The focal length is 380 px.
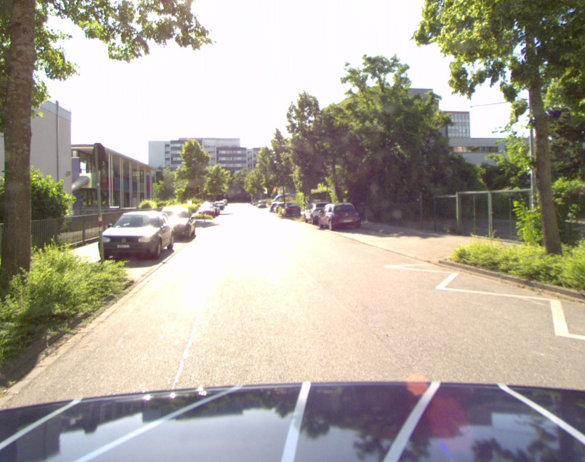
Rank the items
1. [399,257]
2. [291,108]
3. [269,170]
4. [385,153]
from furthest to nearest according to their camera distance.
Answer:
1. [269,170]
2. [291,108]
3. [385,153]
4. [399,257]

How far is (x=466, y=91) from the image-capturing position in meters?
9.03

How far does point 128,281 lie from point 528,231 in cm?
1107

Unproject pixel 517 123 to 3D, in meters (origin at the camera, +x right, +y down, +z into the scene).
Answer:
(5.41, -2.57, 8.67)

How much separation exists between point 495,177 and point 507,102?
25.7 meters

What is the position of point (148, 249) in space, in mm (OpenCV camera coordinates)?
(-4221, 504, 11645)

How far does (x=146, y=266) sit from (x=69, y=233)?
18.0 feet

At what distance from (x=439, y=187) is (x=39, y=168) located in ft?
82.9

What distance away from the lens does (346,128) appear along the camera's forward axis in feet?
92.6

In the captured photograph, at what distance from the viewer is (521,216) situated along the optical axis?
11251 millimetres

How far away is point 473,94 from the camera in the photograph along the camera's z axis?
8.89m

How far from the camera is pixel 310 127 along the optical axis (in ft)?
99.2

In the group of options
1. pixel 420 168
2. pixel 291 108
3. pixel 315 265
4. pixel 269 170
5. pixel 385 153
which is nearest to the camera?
pixel 315 265

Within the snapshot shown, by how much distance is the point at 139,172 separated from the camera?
50264 millimetres

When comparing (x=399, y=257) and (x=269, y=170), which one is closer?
(x=399, y=257)

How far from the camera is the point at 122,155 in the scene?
40880 millimetres

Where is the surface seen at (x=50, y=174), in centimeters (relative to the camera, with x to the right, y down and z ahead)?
(-1455, -354, 2360)

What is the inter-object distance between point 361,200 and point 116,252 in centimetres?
1987

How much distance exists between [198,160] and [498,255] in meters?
32.6

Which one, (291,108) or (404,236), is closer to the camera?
(404,236)

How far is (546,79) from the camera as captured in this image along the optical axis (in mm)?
5724

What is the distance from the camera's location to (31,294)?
543 cm

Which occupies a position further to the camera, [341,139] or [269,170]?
[269,170]
